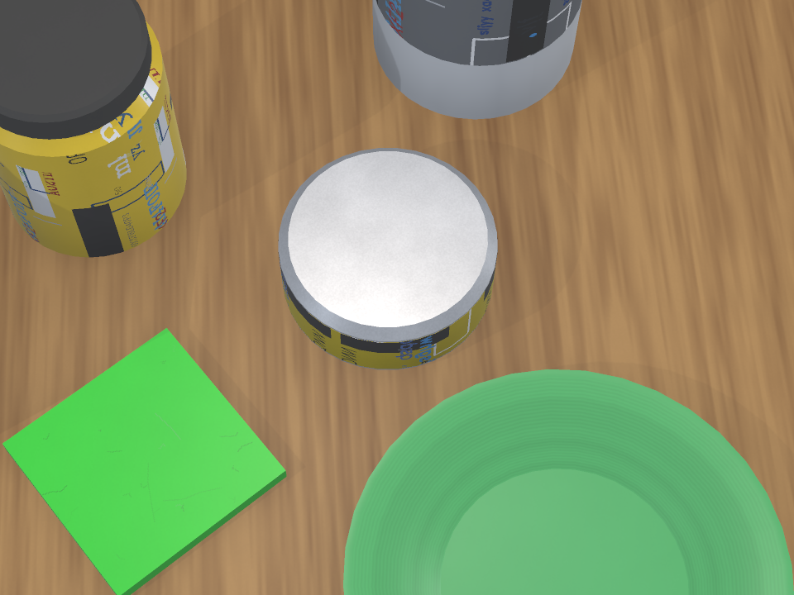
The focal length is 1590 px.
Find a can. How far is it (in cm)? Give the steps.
Location: (388, 258)
Edge pixels: (387, 148), (387, 369)
Span in pixels = 369 − 148 = 221 px
Physical span ≈ 8.8 cm
Depth = focal length × physical span ÷ span in pixels = 1590 × 8.8 ÷ 221 = 63.3 cm
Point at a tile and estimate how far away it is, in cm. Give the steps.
Location: (144, 463)
Edge pixels: (61, 523), (225, 398)
Span in pixels = √((225 − 61)² + (523 − 398)²) = 206 px
Physical span ≈ 7.7 cm
Depth = focal length × physical span ÷ span in pixels = 1590 × 7.7 ÷ 206 = 59.4 cm
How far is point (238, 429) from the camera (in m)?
0.606
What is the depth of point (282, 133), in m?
0.672
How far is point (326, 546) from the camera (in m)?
0.593
